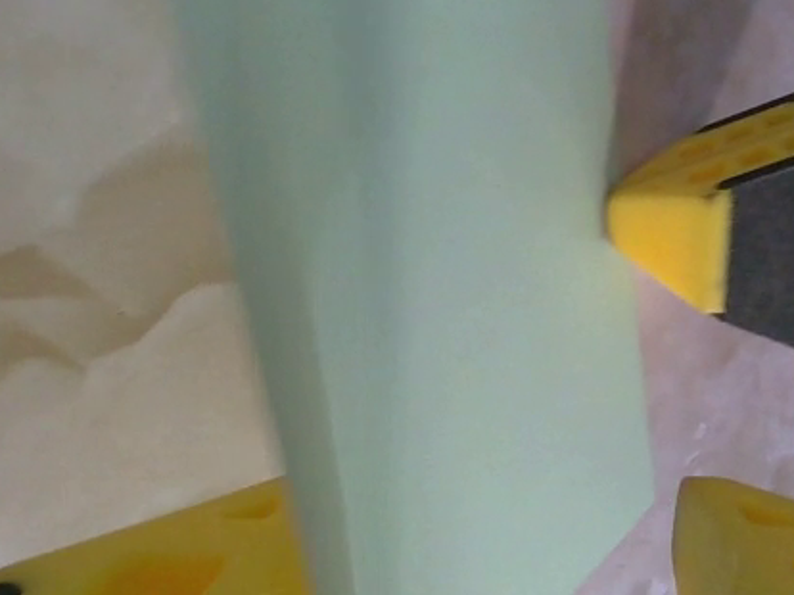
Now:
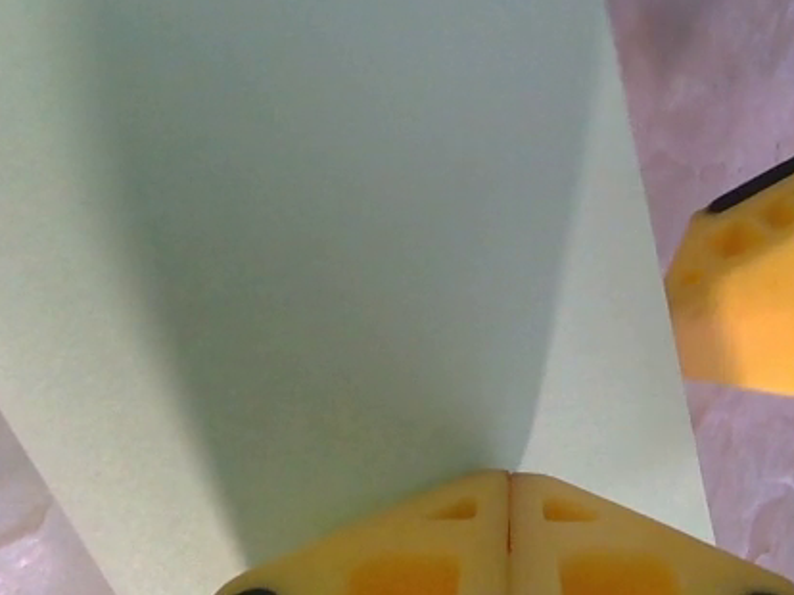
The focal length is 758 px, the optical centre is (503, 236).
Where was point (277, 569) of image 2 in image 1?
on the gripper
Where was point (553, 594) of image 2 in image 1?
on the gripper
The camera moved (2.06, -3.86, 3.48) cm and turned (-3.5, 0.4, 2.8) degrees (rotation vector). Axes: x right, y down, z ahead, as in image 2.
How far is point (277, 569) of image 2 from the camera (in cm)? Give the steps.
In image 1: it moves with the camera, so can't triangulate
Estimated depth ≈ 6.8 cm
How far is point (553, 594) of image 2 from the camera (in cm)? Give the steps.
In image 1: it moves with the camera, so can't triangulate
Estimated depth ≈ 6.5 cm
